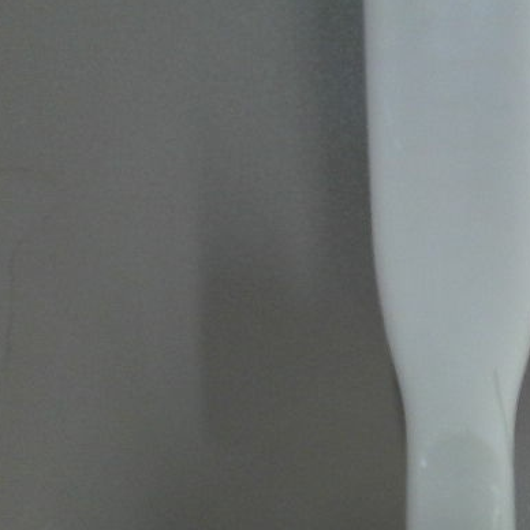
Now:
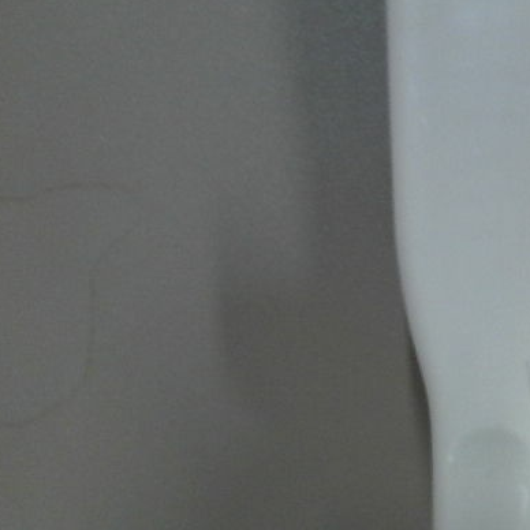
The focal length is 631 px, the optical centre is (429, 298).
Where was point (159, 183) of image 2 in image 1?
[81, 167]
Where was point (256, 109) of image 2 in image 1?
[179, 93]
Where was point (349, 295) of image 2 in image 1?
[273, 283]
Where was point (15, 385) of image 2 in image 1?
out of view
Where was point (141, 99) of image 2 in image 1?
[64, 81]
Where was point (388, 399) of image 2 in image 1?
[313, 389]
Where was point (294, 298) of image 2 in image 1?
[217, 285]
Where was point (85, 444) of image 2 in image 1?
[7, 430]
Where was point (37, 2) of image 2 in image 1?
out of view
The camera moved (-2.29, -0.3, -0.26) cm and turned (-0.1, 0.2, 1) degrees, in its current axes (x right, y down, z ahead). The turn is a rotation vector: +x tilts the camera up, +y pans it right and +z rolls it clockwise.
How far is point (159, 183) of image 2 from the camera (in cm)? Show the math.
Match in image 1: (81, 167)
Lens distortion: small
Corrected for the turn = (81, 167) rotated by (0.1, -0.2, -1) degrees = (76, 172)
Parallax in x = 76 - 159 = -83 px
Pixels from centre = 76 - 429 = -353 px
Depth = (focal length × move right - pixels from centre × move ahead) / parallax = (631 × (-2.29) - (-353) × (-0.26)) / (-83) = (-1444.99 - 91.78) / (-83) = -1536.77 / (-83) = 18.5 cm
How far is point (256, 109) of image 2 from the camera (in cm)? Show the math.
Match in image 1: (179, 93)
Lens distortion: small
Corrected for the turn = (179, 93) rotated by (0.1, -0.2, -1) degrees = (173, 96)
Parallax in x = 173 - 256 = -83 px
Pixels from centre = 173 - 429 = -256 px
Depth = (focal length × move right - pixels from centre × move ahead) / parallax = (631 × (-2.29) - (-256) × (-0.26)) / (-83) = (-1444.99 - 66.56) / (-83) = -1511.55 / (-83) = 18.2 cm
